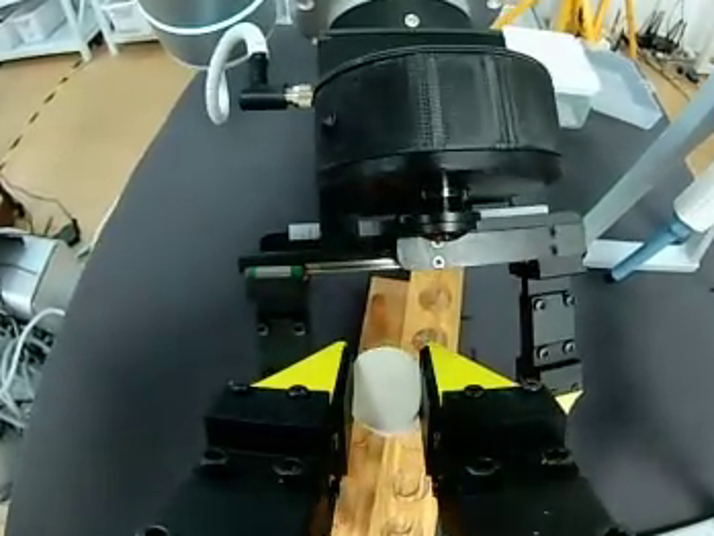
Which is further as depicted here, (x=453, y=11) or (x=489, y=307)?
(x=489, y=307)

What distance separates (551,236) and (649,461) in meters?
0.275

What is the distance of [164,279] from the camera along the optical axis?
0.388 meters

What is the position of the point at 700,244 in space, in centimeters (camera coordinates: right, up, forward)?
(32.8, 0.7, 32.0)

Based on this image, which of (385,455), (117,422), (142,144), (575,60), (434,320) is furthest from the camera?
(142,144)

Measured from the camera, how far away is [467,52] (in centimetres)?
8.1

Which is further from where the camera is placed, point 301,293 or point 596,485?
point 596,485

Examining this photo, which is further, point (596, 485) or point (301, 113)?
point (301, 113)

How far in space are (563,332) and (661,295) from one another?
0.281m

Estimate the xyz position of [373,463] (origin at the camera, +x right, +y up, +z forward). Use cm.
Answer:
(0.9, -14.0, 28.6)

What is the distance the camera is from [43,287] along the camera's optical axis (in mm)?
903

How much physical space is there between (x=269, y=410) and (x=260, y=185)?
0.372 meters

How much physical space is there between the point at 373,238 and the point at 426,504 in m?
0.155

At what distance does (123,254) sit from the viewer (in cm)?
40.3

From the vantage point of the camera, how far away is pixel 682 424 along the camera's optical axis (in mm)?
281

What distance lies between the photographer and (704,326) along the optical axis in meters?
0.321

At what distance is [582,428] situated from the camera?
0.298 m

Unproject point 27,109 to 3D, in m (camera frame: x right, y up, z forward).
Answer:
(-1.911, 0.781, 1.810)

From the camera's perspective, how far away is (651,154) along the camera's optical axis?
0.829 ft

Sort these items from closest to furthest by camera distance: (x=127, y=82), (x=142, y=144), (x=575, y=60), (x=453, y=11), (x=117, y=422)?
(x=453, y=11)
(x=117, y=422)
(x=575, y=60)
(x=142, y=144)
(x=127, y=82)

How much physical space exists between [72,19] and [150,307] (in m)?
2.430

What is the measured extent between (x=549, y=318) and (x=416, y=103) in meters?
0.114

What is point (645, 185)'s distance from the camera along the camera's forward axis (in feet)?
0.882
